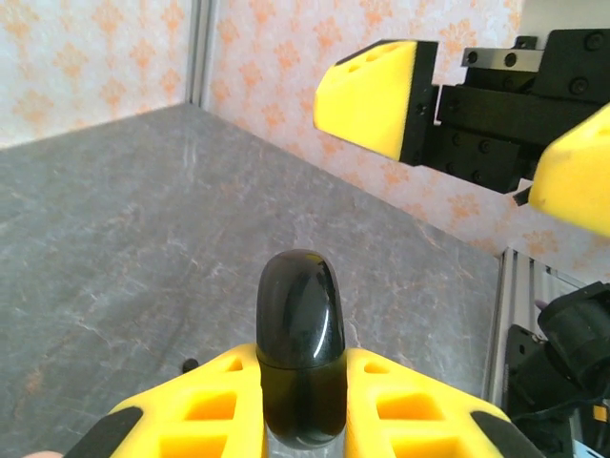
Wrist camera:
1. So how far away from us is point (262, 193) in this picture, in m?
approximately 0.612 metres
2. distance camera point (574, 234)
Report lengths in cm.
approximately 62.2 centimetres
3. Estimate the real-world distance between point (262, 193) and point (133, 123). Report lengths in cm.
approximately 28.6 centimetres
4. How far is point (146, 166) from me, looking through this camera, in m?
approximately 0.586 metres
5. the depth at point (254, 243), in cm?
approximately 51.2 centimetres
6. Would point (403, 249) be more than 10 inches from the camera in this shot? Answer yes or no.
yes
